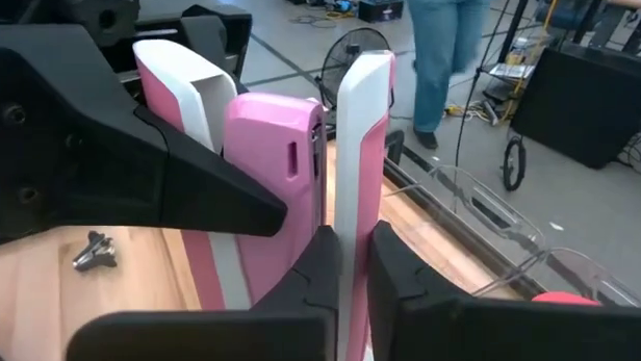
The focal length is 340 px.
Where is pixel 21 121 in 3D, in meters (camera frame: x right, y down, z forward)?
(-0.072, -0.014, 0.079)

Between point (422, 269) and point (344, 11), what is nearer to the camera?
point (422, 269)

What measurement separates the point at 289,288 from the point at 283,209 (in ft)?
0.12

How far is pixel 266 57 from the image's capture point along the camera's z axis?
334.7cm

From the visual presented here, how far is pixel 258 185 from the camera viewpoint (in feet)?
0.33

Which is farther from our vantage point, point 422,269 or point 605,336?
point 422,269

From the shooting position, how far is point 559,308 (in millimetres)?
37

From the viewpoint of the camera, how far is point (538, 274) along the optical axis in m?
0.44

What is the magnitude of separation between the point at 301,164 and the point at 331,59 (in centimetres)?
228.9

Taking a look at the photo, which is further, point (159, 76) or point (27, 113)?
point (159, 76)

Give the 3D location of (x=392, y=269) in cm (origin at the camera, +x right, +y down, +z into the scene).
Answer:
(1.6, 2.0, 7.4)

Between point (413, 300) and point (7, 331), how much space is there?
52.8cm

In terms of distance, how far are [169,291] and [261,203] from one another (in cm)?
40.9

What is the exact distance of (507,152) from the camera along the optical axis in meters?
1.94

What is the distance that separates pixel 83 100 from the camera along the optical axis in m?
0.08

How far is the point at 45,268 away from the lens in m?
0.45

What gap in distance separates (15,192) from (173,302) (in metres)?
0.39

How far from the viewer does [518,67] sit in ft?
9.47

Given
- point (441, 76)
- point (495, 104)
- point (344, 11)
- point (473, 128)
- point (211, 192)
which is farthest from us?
point (344, 11)

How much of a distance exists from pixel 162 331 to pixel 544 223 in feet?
6.91

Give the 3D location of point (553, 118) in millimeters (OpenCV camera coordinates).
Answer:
(1515, -407, 2219)

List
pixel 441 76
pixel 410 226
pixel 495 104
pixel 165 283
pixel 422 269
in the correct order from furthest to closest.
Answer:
pixel 495 104 → pixel 441 76 → pixel 410 226 → pixel 165 283 → pixel 422 269

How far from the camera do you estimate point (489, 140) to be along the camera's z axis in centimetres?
231.7
